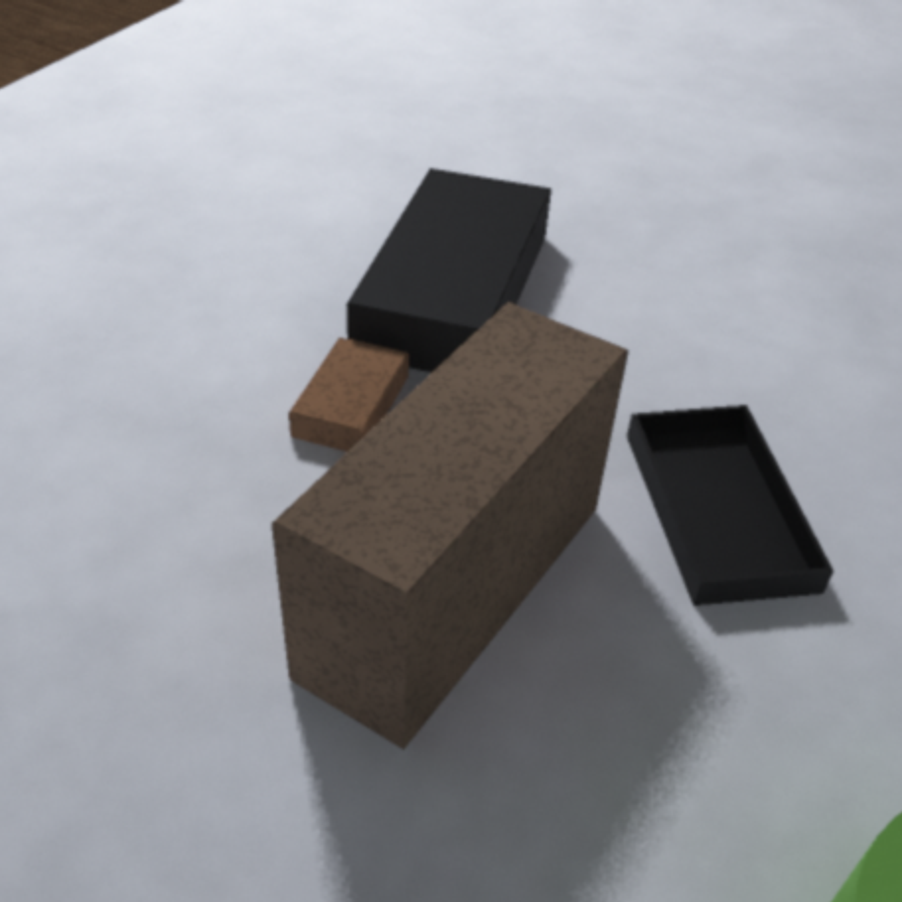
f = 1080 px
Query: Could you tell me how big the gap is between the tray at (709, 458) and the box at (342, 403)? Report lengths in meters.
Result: 0.102
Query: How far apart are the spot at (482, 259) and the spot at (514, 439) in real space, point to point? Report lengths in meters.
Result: 0.191
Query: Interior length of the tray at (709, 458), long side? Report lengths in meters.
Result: 0.091
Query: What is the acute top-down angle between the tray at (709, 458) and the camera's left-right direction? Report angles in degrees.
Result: 81
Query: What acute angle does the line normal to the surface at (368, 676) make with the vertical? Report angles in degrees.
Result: 90
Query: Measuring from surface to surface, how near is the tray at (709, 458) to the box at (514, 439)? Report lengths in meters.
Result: 0.024
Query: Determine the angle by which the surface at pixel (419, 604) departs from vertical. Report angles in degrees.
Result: 0
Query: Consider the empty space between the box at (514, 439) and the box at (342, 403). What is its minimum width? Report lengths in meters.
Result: 0.047
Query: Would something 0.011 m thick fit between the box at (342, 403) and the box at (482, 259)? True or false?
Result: False
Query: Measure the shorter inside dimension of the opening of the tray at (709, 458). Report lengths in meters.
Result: 0.047
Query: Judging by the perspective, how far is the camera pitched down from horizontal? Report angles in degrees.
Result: 43
